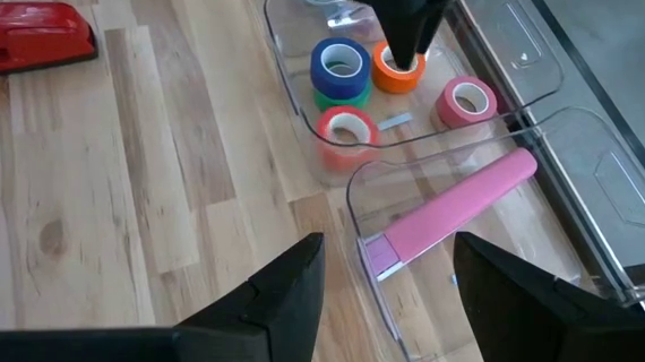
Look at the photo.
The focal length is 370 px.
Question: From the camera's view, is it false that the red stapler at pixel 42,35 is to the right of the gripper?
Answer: Yes

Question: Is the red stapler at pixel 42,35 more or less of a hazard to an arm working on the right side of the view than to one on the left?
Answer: Less

